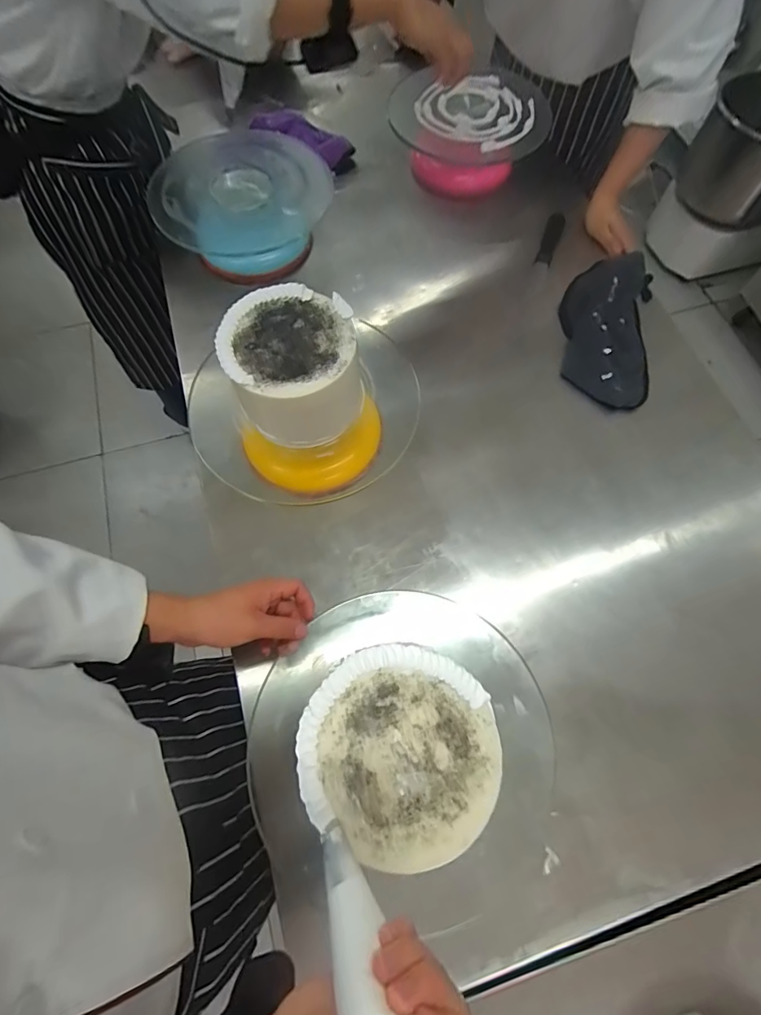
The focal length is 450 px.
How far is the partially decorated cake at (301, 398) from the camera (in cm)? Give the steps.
Opposite edges: (292, 283), (292, 448)
Real span ≈ 19.3 cm
Span in the image = 448 − 283 = 165 px
Depth = focal length × real span / span in the image = 450 × 19.3 / 165 = 52.6 cm
